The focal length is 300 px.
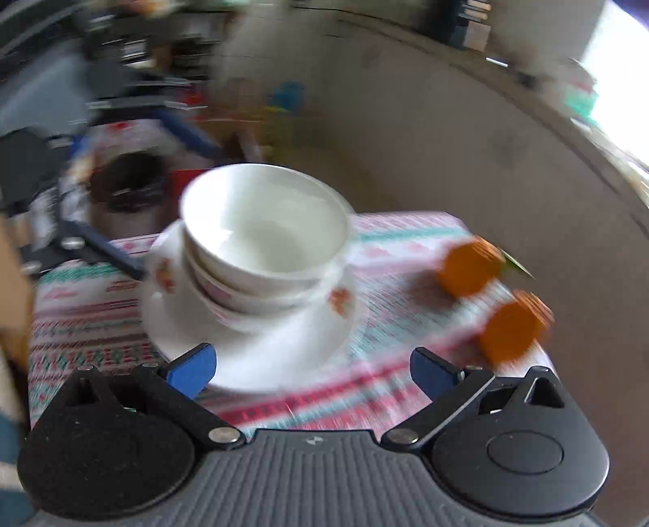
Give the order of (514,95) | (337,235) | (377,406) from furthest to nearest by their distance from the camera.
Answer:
(514,95)
(377,406)
(337,235)

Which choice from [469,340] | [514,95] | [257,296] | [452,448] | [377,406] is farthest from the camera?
[514,95]

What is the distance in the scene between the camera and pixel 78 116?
0.120 m

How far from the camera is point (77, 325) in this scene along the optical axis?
0.206 metres

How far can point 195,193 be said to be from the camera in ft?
0.574

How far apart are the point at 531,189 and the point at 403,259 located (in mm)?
721

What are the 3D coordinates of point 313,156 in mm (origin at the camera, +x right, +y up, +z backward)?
(-5, 693, -1625)

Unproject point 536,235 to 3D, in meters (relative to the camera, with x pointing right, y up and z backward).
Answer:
(0.702, 0.136, -0.761)

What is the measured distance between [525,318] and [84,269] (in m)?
0.457

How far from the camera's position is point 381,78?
115.1 centimetres

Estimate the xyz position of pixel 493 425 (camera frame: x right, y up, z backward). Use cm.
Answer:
(4.1, -3.3, -5.4)

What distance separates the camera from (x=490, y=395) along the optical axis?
0.075 meters

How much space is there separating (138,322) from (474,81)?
1157mm

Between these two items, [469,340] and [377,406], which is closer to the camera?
[377,406]

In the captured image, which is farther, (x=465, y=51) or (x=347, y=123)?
(x=347, y=123)

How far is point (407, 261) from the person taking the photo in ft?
1.229

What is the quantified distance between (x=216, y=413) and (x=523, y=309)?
0.313 meters

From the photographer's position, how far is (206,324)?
0.755 feet

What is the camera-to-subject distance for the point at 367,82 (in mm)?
1235

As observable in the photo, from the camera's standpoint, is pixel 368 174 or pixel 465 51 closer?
pixel 465 51

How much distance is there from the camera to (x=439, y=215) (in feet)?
1.544

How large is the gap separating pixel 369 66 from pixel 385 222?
48.58 inches

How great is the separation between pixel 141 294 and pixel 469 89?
3.739 ft
